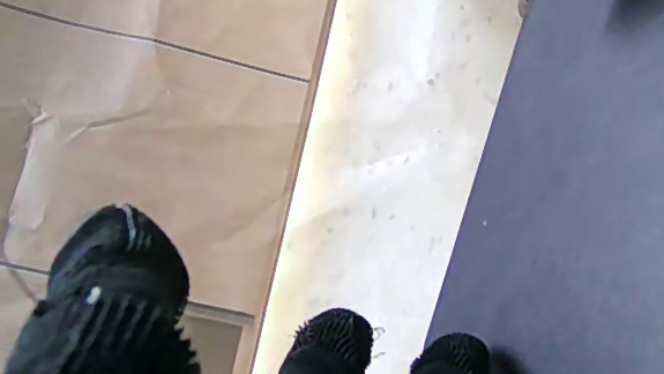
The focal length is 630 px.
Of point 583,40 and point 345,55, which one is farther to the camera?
point 345,55

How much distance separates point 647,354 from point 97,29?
0.574m

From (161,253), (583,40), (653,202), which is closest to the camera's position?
(161,253)

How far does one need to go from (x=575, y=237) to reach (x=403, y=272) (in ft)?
1.400

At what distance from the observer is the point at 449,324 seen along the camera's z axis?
17.1cm

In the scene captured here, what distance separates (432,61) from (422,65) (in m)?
0.011

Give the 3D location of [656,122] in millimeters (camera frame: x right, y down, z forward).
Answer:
(67, -13, 130)

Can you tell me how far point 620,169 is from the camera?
0.135 m

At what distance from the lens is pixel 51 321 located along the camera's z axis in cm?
7.1

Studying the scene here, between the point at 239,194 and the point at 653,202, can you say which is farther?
the point at 239,194

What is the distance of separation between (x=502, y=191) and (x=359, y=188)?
40.1 centimetres

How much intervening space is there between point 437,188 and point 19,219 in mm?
367

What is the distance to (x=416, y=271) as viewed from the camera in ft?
1.851

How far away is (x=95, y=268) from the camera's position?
3.23 inches

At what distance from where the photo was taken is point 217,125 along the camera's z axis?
57.9 cm

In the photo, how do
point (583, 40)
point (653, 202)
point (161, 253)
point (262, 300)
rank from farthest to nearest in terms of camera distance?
1. point (262, 300)
2. point (583, 40)
3. point (653, 202)
4. point (161, 253)

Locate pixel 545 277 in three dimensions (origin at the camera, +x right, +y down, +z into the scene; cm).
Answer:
(4.9, 2.1, 14.5)

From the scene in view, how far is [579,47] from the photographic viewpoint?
164 millimetres

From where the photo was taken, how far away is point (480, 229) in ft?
0.574

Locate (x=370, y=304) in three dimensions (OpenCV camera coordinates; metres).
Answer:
(0.034, 0.102, 0.552)

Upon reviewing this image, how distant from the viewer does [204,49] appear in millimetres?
596

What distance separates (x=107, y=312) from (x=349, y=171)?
50.7cm

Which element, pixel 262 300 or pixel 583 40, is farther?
pixel 262 300
